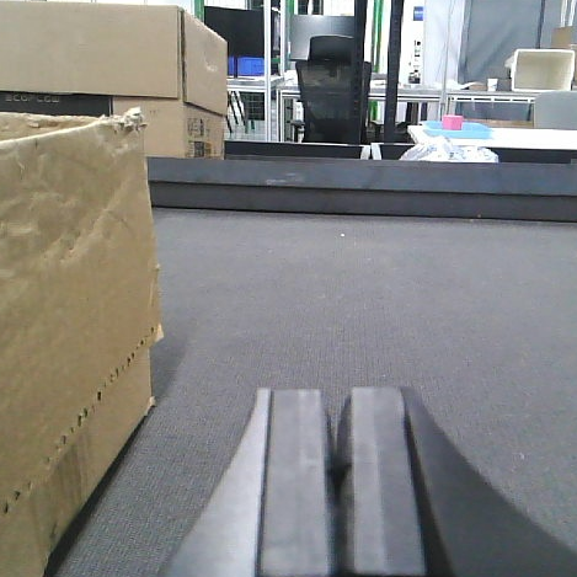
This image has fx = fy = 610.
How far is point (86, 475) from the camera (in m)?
0.32
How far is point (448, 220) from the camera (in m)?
0.94
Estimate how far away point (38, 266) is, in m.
0.25
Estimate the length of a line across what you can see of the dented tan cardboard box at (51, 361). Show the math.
Physical size ≈ 24.7 cm
Edges: (51, 117), (51, 553)
Apparent size = 553 - 117 = 436 px
